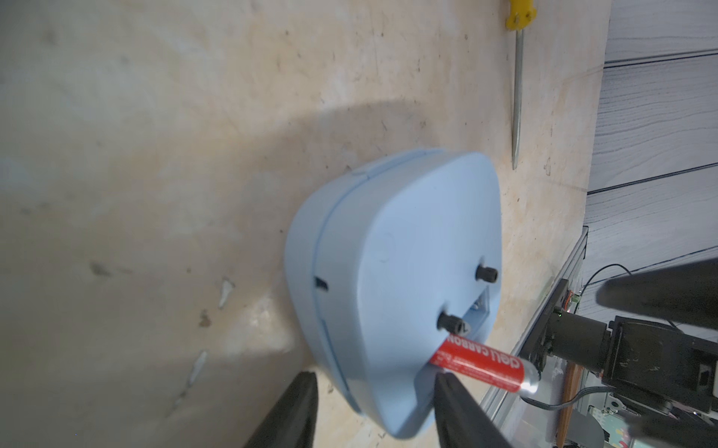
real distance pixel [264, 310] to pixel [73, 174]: 5 cm
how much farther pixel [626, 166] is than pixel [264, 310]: 40 cm
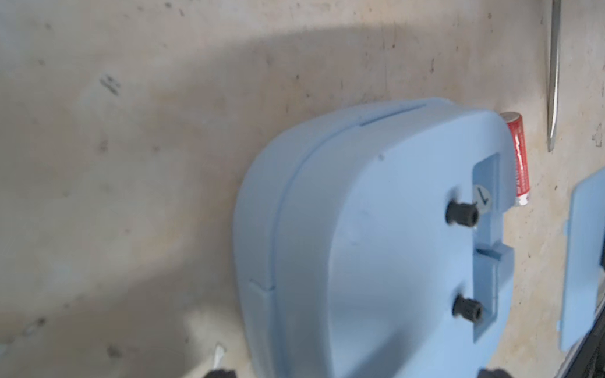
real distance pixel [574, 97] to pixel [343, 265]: 27 cm
